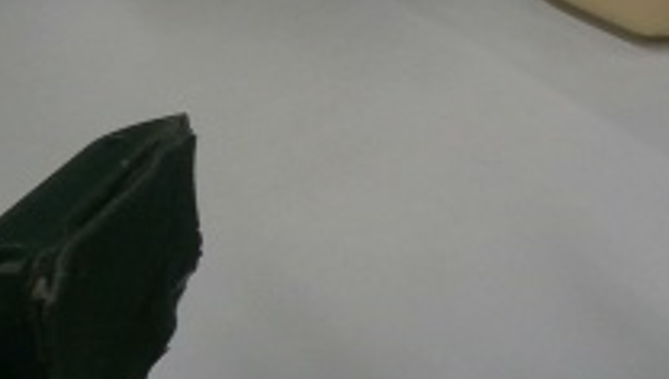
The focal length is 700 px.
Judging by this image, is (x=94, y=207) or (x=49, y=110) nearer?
(x=94, y=207)

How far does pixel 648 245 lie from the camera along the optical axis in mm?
192

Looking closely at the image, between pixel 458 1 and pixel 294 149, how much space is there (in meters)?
0.114

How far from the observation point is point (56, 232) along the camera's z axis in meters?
0.069

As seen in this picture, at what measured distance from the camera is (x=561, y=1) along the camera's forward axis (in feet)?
0.949

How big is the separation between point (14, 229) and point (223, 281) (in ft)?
0.417

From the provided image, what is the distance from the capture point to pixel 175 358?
0.590ft

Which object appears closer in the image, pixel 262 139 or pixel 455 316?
pixel 455 316

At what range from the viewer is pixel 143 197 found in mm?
80

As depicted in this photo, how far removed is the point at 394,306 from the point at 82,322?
0.403 feet

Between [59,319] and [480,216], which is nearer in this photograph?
[59,319]

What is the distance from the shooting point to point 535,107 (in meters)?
0.238

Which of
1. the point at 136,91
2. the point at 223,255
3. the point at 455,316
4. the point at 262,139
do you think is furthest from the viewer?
the point at 136,91

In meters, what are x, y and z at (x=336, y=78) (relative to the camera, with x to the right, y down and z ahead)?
(0.001, -0.041, 0.258)

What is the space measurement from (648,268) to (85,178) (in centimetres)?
15.8

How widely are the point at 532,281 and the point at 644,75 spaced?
0.364ft

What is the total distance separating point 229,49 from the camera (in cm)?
27.5

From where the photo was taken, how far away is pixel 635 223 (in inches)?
7.81

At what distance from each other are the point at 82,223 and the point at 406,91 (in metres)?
0.189

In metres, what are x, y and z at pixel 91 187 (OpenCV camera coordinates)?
(-0.025, 0.000, 0.076)

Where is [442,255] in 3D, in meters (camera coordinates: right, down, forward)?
(0.030, 0.018, 0.196)

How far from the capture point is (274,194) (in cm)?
21.7

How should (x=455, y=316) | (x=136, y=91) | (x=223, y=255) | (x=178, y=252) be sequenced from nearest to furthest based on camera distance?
(x=178, y=252)
(x=455, y=316)
(x=223, y=255)
(x=136, y=91)
